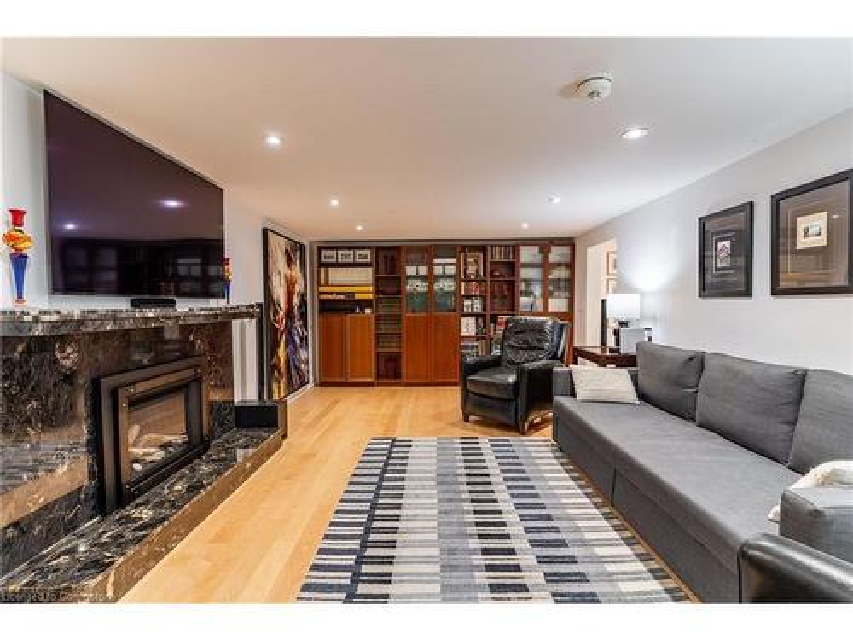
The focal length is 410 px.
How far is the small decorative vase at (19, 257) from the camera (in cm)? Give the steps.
Endpoints: (8, 211), (25, 302)
Physical size ≈ 34.3 cm
Size in the image = sqrt((25 - 8)^2 + (302 - 211)^2) = 93 px
Depth = focal length * physical size / size in the image = 410 * 34.3 / 93 = 151.2 cm
